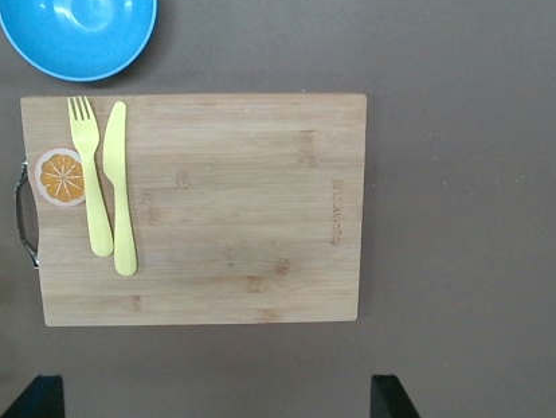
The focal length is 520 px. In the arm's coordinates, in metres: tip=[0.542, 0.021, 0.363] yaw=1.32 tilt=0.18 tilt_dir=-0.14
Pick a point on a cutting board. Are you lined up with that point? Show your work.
Cutting board: at (245, 183)
Going straight down, the gripper lands at: (233, 158)
Gap right in the image ≈ 0.012 m
Gap up in the image ≈ -0.025 m
Image right, in the arm's axes = (cos(yaw), sin(yaw)) = (cos(1.32), sin(1.32)) = (0.248, 0.969)
Image up, in the arm's axes = (-sin(yaw), cos(yaw)) = (-0.969, 0.248)
Move = gap right * image right + gap up * image up = 0.012 * (0.248, 0.969) + (-0.025) * (-0.969, 0.248) = (0.027, 0.005) m
Goal = tip + move = (0.542, 0.021) + (0.027, 0.005) = (0.569, 0.026) m
Length of the move = sqrt(0.027^2 + 0.005^2) = 0.027 m
Lined up (within 0.02 m)? 0.027 >= 0.02, so no
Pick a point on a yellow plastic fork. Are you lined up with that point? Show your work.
Yellow plastic fork: at (83, 124)
Going straight down, the gripper lands at: (233, 158)
Gap right in the image ≈ -0.138 m
Gap up in the image ≈ 0.037 m
Image right, in the arm's axes = (cos(yaw), sin(yaw)) = (cos(1.32), sin(1.32)) = (0.248, 0.969)
Image up, in the arm's axes = (-sin(yaw), cos(yaw)) = (-0.969, 0.248)
Move = gap right * image right + gap up * image up = -0.138 * (0.248, 0.969) + 0.037 * (-0.969, 0.248) = (-0.070, -0.125) m
Goal = tip + move = (0.542, 0.021) + (-0.070, -0.125) = (0.472, -0.104) m
Length of the move = sqrt((-0.070)^2 + (-0.125)^2) = 0.143 m
Lined up (within 0.02 m)? 0.143 >= 0.02, so no
